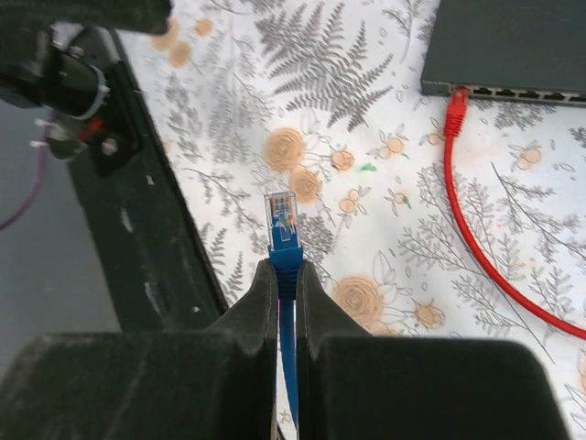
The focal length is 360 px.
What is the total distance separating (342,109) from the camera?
0.31 meters

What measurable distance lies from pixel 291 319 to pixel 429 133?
0.20 meters

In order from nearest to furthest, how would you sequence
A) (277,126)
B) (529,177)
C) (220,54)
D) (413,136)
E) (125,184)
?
(529,177)
(413,136)
(277,126)
(220,54)
(125,184)

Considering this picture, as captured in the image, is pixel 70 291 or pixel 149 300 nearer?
pixel 149 300

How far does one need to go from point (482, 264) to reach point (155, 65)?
0.39 metres

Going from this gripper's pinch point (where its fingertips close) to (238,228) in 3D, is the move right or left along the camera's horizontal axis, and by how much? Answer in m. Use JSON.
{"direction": "left", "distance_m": 0.050}

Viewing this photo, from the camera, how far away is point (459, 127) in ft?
0.84

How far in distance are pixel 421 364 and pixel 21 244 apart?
1.854 feet

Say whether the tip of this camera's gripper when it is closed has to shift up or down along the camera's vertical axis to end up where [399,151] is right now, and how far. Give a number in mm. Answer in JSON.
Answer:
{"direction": "up", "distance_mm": 76}

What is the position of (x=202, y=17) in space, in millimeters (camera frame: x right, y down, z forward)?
(-97, -221, 382)

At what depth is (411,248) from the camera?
273 millimetres

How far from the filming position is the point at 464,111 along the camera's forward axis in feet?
0.84

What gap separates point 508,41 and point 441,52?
4.2 centimetres

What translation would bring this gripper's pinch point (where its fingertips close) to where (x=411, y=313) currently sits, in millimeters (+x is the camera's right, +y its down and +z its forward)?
(90, 48, 119)

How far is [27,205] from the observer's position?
18.42 inches

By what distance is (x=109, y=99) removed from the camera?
41.6 cm

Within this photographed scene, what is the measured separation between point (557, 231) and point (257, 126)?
0.25 meters

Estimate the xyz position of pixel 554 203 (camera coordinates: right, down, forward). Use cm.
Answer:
(17.6, -1.4, 24.0)

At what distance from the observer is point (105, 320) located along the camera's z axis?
1.278 ft

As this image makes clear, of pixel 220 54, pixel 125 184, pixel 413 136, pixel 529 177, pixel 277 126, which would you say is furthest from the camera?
pixel 125 184

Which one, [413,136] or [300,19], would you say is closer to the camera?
[413,136]

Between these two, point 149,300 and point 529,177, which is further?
point 149,300

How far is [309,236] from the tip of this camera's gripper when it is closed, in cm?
15.9

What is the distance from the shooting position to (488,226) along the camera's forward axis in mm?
254

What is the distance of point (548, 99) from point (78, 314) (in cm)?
48.8

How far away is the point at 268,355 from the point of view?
60 mm

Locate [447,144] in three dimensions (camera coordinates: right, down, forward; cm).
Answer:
(11.1, -5.7, 25.8)
